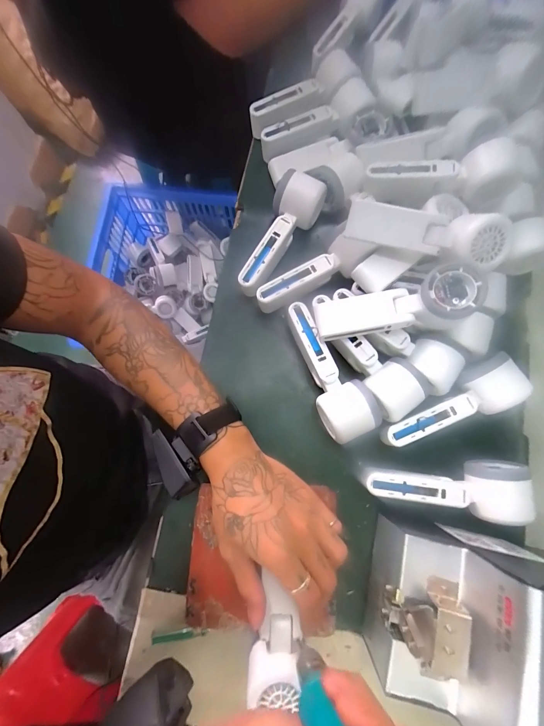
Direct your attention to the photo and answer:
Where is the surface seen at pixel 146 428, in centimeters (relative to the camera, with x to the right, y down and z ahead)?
(-19.7, 10.4, 47.4)

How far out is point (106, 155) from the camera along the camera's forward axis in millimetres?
1038

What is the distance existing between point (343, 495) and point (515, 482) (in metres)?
0.17

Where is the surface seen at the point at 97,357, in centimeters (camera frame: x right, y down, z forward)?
(-18.8, -0.6, 32.7)

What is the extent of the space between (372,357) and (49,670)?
0.89m

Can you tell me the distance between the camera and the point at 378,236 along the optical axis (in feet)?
1.06

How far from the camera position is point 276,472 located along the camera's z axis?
29.7cm

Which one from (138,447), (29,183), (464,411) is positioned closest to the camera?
(464,411)

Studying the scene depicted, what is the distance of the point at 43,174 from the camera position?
40.84 inches

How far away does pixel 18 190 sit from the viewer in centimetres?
105.6

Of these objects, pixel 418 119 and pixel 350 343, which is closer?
pixel 350 343

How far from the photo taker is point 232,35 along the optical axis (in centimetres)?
40.2

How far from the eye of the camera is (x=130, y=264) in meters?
0.88

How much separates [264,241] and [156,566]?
39.3 cm

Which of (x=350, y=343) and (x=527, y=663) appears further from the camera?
(x=350, y=343)

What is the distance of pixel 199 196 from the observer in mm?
739

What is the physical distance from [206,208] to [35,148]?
69.7cm

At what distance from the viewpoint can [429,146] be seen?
0.37 m

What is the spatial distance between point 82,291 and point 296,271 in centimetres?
23.2

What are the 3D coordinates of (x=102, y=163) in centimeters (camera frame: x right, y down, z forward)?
(-60.3, -70.9, 107.4)

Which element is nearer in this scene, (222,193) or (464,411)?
(464,411)

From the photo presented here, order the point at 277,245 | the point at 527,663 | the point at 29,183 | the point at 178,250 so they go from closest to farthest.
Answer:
the point at 527,663
the point at 277,245
the point at 178,250
the point at 29,183

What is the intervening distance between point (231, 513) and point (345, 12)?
66.6 cm
